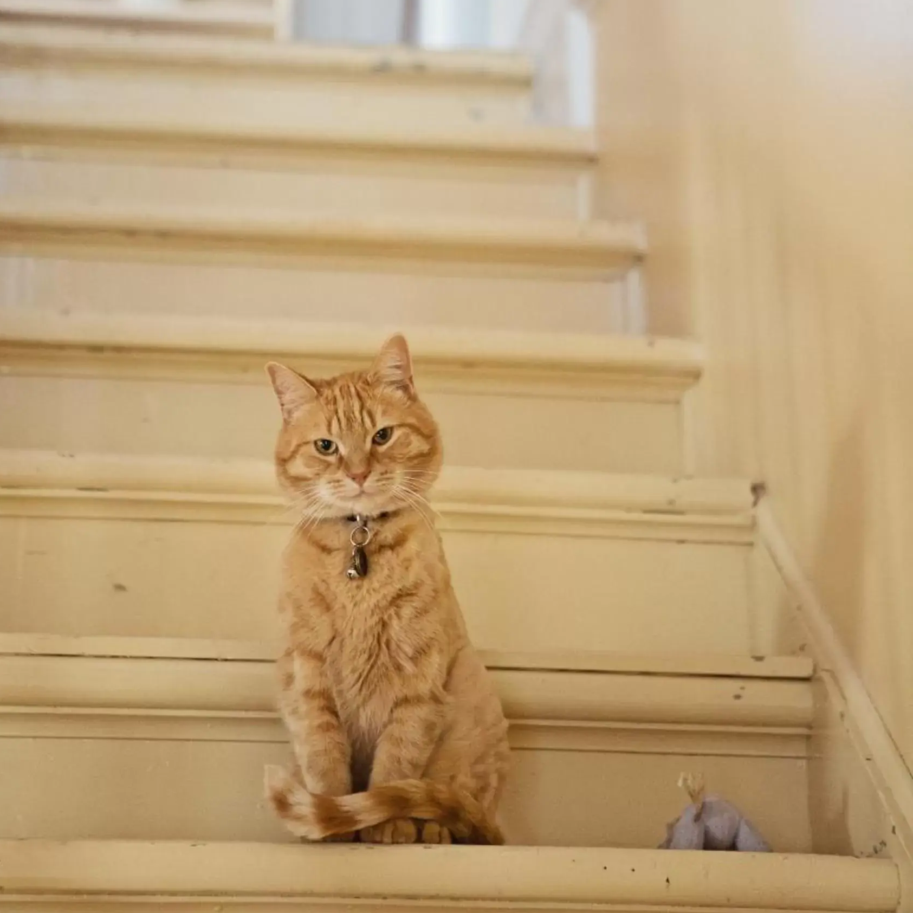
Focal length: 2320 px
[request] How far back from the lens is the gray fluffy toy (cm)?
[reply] 173
